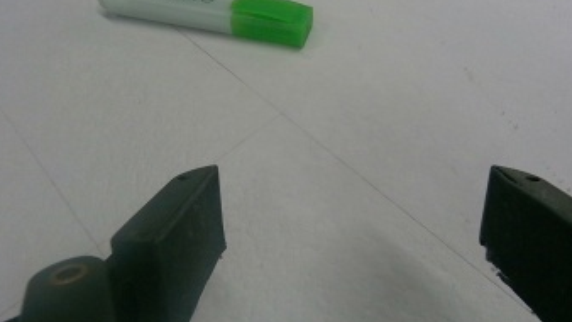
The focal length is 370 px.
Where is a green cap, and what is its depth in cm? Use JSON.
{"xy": [271, 19], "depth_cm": 18.9}
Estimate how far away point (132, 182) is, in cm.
15.3
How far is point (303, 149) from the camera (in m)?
0.16
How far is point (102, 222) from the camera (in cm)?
14.3
